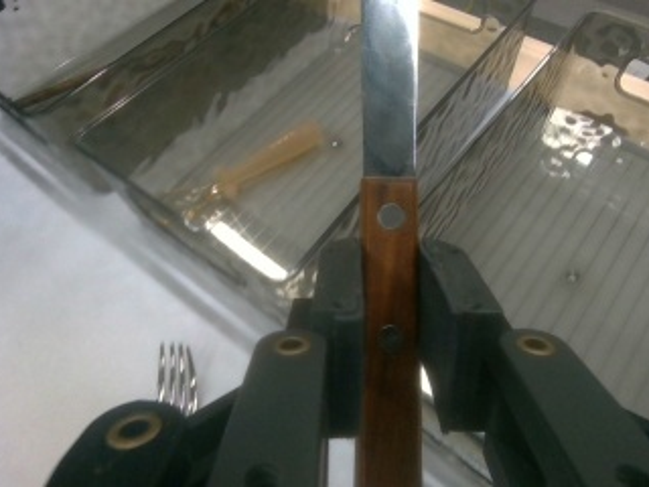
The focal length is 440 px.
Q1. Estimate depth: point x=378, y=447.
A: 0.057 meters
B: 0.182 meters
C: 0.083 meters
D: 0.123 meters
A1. C

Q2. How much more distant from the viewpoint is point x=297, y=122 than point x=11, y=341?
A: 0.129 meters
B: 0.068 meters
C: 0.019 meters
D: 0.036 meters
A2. B

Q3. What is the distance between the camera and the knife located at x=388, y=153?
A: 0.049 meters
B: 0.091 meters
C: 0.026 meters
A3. B

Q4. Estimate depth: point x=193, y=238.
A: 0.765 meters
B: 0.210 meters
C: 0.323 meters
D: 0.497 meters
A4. B

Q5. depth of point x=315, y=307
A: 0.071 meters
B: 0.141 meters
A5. A

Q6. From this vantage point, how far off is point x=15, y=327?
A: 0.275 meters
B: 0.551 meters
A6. A

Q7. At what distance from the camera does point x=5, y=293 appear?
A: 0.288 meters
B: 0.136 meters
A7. A

